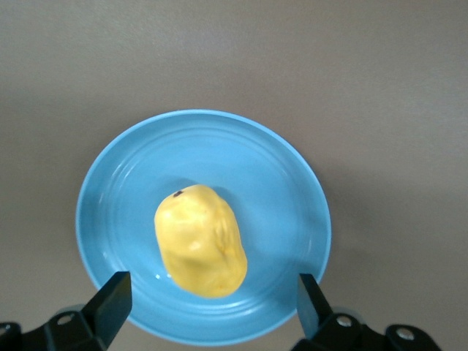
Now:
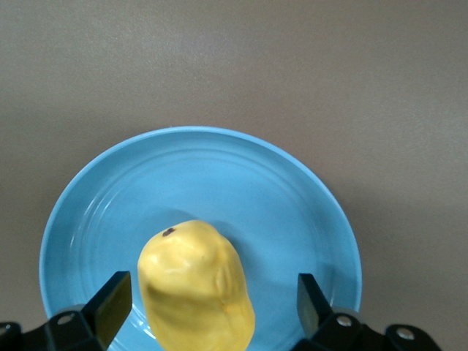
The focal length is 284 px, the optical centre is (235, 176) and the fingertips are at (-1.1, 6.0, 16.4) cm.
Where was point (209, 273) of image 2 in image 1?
[210, 224]
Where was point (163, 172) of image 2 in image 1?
[172, 147]
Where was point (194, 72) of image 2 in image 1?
[196, 64]
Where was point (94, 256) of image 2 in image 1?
[117, 216]
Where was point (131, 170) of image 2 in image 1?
[145, 145]
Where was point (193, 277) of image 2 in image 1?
[198, 227]
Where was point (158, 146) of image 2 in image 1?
[167, 126]
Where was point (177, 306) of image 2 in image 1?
[186, 249]
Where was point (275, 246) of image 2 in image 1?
[264, 207]
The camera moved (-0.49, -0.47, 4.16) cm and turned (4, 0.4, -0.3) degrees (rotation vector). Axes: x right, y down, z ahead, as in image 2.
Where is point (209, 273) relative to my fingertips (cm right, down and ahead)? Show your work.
Same point in image 1: (210, 224)
Lens distortion: small
With the camera's turn undone = (210, 224) rotated by (-4, -0.4, 0.3) degrees = (207, 245)
Parallax in y = 245 - 273 = -28 px
Pixels from centre = 245 - 176 = 69 px
Depth = (focal length * move down - pixels from centre * move ahead) / parallax = (284 * (-0.47) - 69 * 4.16) / (-28) = (-133.48 - 287.04) / (-28) = -420.52 / (-28) = 15.0 cm
Right of the camera = (x - centre x) * depth / focal length = (209 - 235) * 15.0 / 284 = -1.4 cm
Down from the camera = (y - centre y) * depth / focal length = (273 - 176) * 15.0 / 284 = 5.1 cm
From the fingertips = (right, down, depth) - fingertips = (-1.4, 5.1, 15.0) - (-1.1, 6.0, 16.4) = (-0.3, -0.9, -1.4) cm
Between the fingers? maybe
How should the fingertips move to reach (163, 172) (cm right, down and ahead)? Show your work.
Same point in image 1: (172, 147)
Lens distortion: small
With the camera's turn undone = (172, 147) rotated by (-4, -0.4, 0.3) degrees = (170, 167)
Parallax in x = 170 - 163 = 7 px, too small to triangulate
Depth ~ 18.0 cm
Right of the camera = (x - centre x) * depth / focal length = (163 - 235) * 18.0 / 284 = -4.6 cm
Down from the camera = (y - centre y) * depth / focal length = (172 - 176) * 18.0 / 284 = -0.3 cm
From the fingertips = (right, down, depth) - fingertips = (-4.6, -0.3, 18.0) - (-1.1, 6.0, 16.4) = (-3.5, -6.3, 1.6) cm
Between the fingers? no
